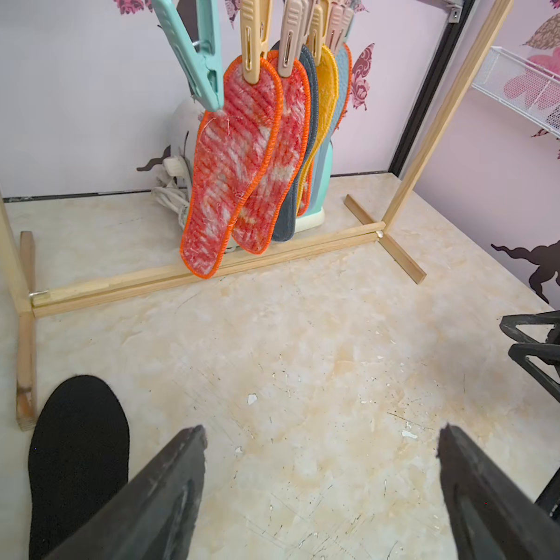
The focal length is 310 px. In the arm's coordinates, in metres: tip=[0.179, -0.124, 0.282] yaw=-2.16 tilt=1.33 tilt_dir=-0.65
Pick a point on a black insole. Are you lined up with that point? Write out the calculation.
Black insole: pixel (77, 446)
Going straight down, the gripper lands: below the image
Error right in the image ≈ -0.175 m
Error up in the image ≈ 0.083 m
Image right, in the arm's axes = (cos(yaw), sin(yaw)) = (cos(-2.16), sin(-2.16)) = (-0.556, -0.831)
Image up, in the arm's axes = (-sin(yaw), cos(yaw)) = (0.831, -0.556)
Move = error right × image right + error up × image up = -0.175 × (-0.556, -0.831) + 0.083 × (0.831, -0.556) = (0.166, 0.099) m
Target = tip + move = (0.179, -0.124) + (0.166, 0.099) = (0.345, -0.025) m
Distance to move = √(0.166² + 0.099²) = 0.193 m
Lined up (within 0.02 m)? 0.193 ≥ 0.02, so no
